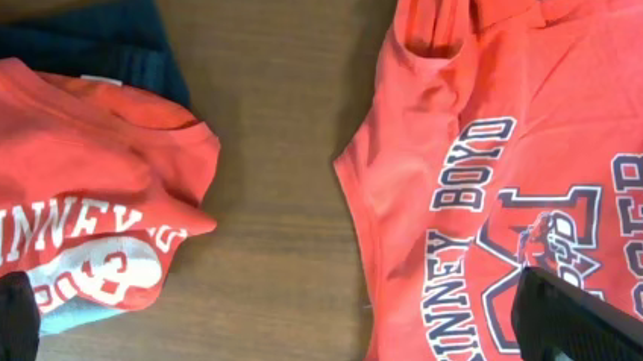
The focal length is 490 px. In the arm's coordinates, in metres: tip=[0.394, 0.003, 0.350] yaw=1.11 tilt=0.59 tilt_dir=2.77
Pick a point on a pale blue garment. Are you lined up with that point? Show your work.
Pale blue garment: at (81, 311)
Where the gripper would land: (299, 210)
Gap right in the image ≈ -0.170 m
Gap up in the image ≈ -0.080 m
Image right, in the arm's axes = (cos(yaw), sin(yaw)) = (cos(1.11), sin(1.11)) = (0.445, 0.896)
Image up, in the arm's axes = (-sin(yaw), cos(yaw)) = (-0.896, 0.445)
Move = gap right · image right + gap up · image up = -0.170 · (0.445, 0.896) + (-0.080) · (-0.896, 0.445) = (-0.004, -0.188) m
Goal = tip + move = (0.394, 0.003) + (-0.004, -0.188) = (0.390, -0.185) m
Length of the move = √((-0.004)² + (-0.188)²) = 0.188 m
Lined up (within 0.02 m)? 0.188 ≥ 0.02, so no
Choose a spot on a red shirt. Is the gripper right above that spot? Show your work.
Red shirt: at (43, 175)
Where the gripper would land: (299, 210)
Gap right in the image ≈ -0.189 m
Gap up in the image ≈ 0.027 m
Image right, in the arm's axes = (cos(yaw), sin(yaw)) = (cos(1.11), sin(1.11)) = (0.445, 0.896)
Image up, in the arm's axes = (-sin(yaw), cos(yaw)) = (-0.896, 0.445)
Move = gap right · image right + gap up · image up = -0.189 · (0.445, 0.896) + 0.027 · (-0.896, 0.445) = (-0.108, -0.157) m
Goal = tip + move = (0.394, 0.003) + (-0.108, -0.157) = (0.286, -0.154) m
Length of the move = √((-0.108)² + (-0.157)²) = 0.191 m
Lined up (within 0.02 m)? 0.191 ≥ 0.02, so no
